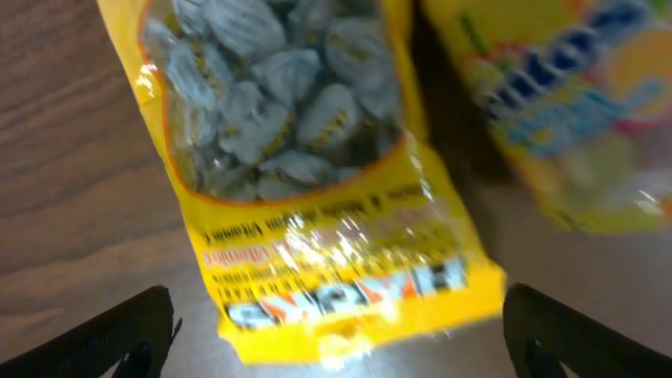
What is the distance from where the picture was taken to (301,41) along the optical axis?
109mm

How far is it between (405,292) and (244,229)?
0.061 meters

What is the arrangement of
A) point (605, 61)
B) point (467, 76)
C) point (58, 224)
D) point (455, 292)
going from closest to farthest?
point (605, 61) → point (467, 76) → point (455, 292) → point (58, 224)

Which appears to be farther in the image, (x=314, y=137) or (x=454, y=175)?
(x=454, y=175)

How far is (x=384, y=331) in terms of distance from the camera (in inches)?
5.18

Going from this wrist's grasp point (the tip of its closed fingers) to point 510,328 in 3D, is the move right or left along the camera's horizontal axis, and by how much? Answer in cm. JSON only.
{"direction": "right", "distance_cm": 4.7}

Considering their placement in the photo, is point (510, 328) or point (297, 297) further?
point (297, 297)

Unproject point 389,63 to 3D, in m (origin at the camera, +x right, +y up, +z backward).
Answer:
(0.017, 0.038, -0.105)

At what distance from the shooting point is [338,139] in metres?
0.108

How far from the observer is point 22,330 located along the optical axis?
6.15 inches

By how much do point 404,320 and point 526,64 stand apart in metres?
0.095

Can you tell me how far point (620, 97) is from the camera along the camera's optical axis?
77 millimetres

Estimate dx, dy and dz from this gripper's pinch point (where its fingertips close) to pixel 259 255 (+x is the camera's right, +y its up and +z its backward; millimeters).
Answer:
(-25, 11, -22)

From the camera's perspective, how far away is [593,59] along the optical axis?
7.7 centimetres

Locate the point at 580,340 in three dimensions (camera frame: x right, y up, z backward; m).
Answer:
(0.049, -0.030, -0.066)

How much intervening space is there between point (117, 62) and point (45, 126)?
4.2 centimetres

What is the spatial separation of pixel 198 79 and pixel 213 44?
1.2cm

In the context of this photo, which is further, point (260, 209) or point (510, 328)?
point (260, 209)

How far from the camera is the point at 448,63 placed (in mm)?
128

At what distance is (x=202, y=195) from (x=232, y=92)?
3.6cm

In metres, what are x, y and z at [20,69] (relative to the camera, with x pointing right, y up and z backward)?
(-0.127, 0.048, -0.138)

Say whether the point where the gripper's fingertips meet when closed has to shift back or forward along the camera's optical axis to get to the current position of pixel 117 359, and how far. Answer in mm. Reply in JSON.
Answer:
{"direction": "back", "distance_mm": 21}

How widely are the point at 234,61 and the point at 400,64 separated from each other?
0.053 m

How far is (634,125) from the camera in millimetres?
78

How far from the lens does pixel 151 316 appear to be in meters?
0.086

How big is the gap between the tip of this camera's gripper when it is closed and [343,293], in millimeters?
25

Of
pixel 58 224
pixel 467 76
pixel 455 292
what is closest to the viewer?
pixel 467 76
